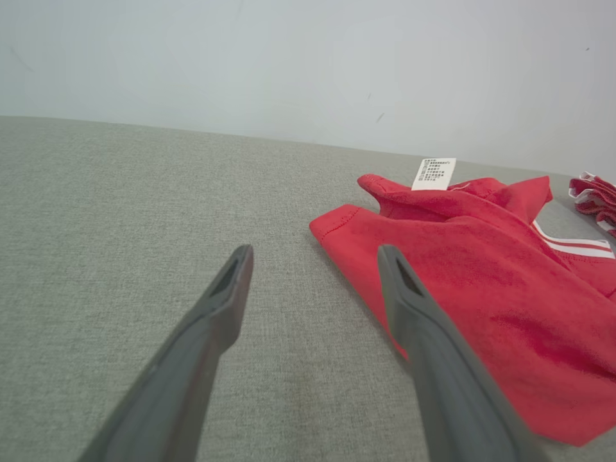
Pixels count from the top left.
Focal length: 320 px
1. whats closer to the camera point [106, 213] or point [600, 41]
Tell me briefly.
Point [106, 213] is nearer.
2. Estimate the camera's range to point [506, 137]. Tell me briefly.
Roughly 644 mm from the viewpoint.
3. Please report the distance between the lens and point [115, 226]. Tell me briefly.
Point [115, 226] sits about 208 mm away.
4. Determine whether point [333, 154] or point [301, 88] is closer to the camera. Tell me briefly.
point [333, 154]
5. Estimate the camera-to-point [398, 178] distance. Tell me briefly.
347 mm or so.
